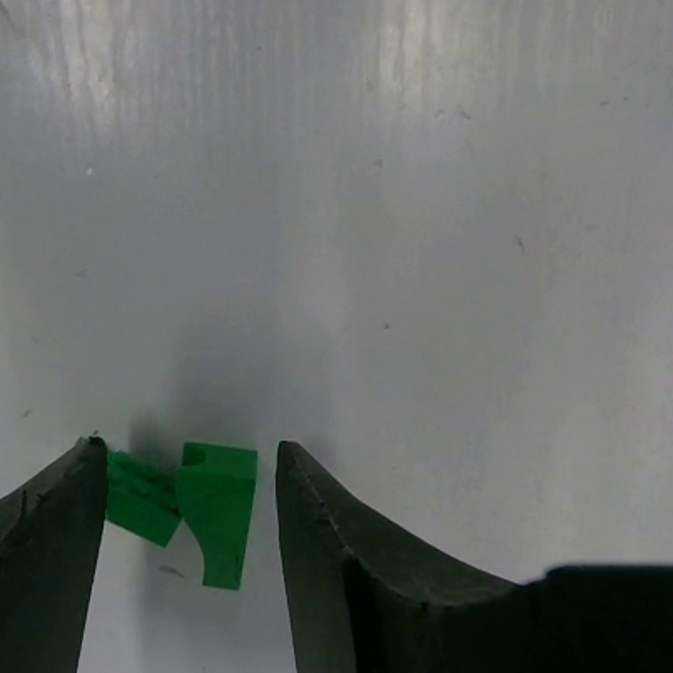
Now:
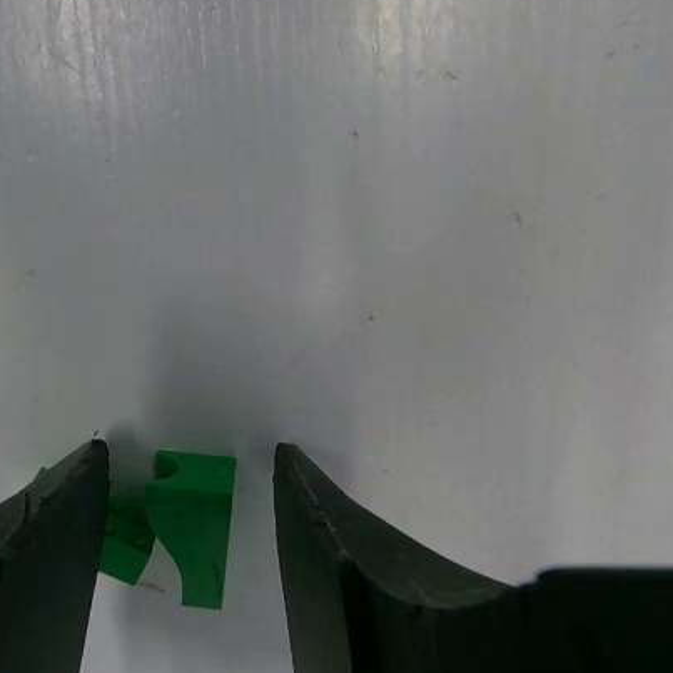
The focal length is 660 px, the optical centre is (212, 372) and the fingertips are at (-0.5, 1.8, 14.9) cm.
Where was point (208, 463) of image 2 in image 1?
[231, 455]
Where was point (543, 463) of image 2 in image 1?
[539, 464]
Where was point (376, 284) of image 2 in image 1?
[392, 297]
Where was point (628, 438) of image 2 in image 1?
[617, 444]
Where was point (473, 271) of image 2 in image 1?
[479, 289]
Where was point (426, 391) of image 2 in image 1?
[433, 395]
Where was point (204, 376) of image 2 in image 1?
[229, 374]
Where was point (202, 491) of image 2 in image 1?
[228, 476]
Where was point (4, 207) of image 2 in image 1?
[61, 214]
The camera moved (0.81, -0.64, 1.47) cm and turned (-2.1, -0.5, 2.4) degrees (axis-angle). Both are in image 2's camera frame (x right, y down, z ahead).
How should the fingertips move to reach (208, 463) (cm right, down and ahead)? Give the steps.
Same point in image 1: (231, 455)
Lens distortion: small
With the camera's turn undone = (231, 455) rotated by (2.1, 0.5, -2.4) degrees = (240, 430)
Shift in y = 430 - 463 = -33 px
Pixels from centre = 430 - 372 = 58 px
Depth = (focal length * move down - pixels from centre * move ahead) / shift = (660 * (-0.64) - 58 * 1.47) / (-33) = (-422.4 - 85.26) / (-33) = -507.66 / (-33) = 15.4 cm
Right of the camera = (x - centre x) * depth / focal length = (208 - 212) * 15.4 / 660 = -0.1 cm
Down from the camera = (y - centre y) * depth / focal length = (463 - 372) * 15.4 / 660 = 2.1 cm
Offset = (right, down, depth) - fingertips = (-0.1, 2.1, 15.4) - (-0.5, 1.8, 14.9) = (0.4, 0.3, 0.5) cm
Is that point where the fingertips would close? yes
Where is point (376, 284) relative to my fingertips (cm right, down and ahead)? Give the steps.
Same point in image 1: (392, 297)
Lens distortion: small
With the camera's turn undone = (392, 297) rotated by (2.1, 0.5, -2.4) degrees = (395, 265)
Shift in x = 395 - 376 = 19 px
Pixels from centre = 395 - 212 = 183 px
Depth = (focal length * move right - pixels from centre * move ahead) / shift = (660 * 0.81 - 183 * 1.47) / 19 = (534.6 - 269.01) / 19 = 265.59 / 19 = 14.0 cm
Right of the camera = (x - centre x) * depth / focal length = (376 - 212) * 14.0 / 660 = 3.5 cm
Down from the camera = (y - centre y) * depth / focal length = (284 - 372) * 14.0 / 660 = -1.9 cm
Offset = (right, down, depth) - fingertips = (3.5, -1.9, 14.0) - (-0.5, 1.8, 14.9) = (4.0, -3.7, -0.9) cm
Is that point where the fingertips would close? no
